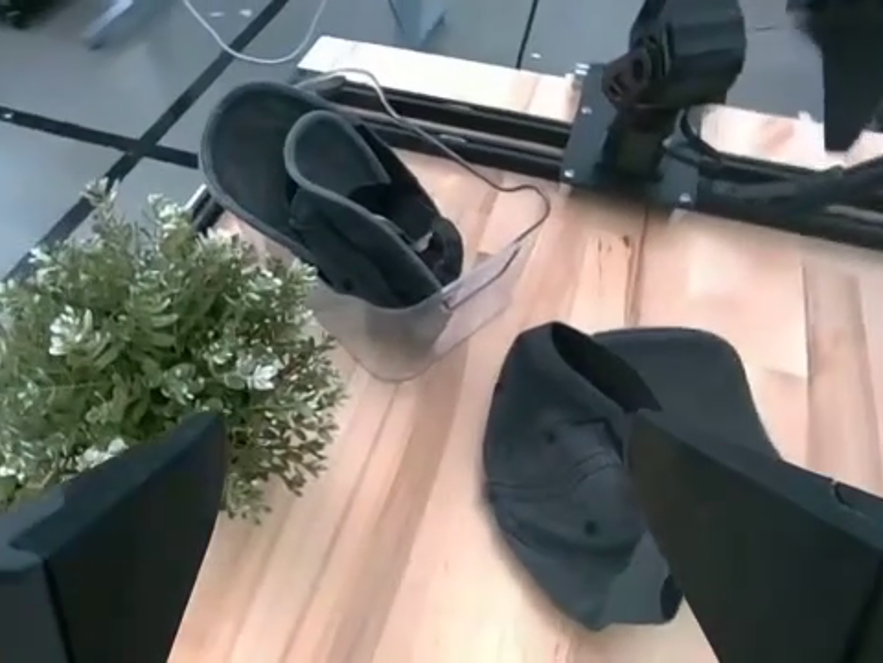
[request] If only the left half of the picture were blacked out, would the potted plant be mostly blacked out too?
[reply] Yes
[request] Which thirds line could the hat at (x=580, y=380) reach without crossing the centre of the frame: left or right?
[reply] Right
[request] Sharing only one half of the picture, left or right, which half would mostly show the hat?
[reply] Right
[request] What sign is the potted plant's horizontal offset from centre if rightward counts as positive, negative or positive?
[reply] Negative
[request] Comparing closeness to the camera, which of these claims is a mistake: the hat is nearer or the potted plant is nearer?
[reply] The hat is nearer
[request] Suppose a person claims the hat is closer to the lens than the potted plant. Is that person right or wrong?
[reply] Wrong
